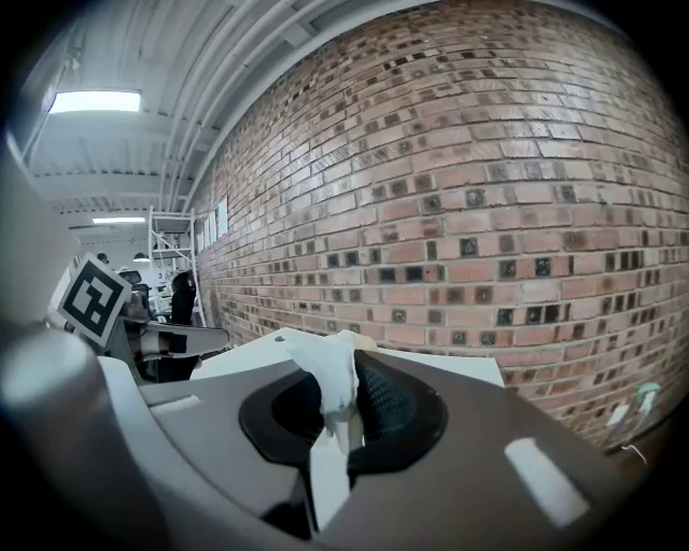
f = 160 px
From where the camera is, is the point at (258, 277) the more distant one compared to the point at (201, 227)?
no
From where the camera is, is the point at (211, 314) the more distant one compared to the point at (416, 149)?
yes
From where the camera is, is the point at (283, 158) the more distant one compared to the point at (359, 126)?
yes
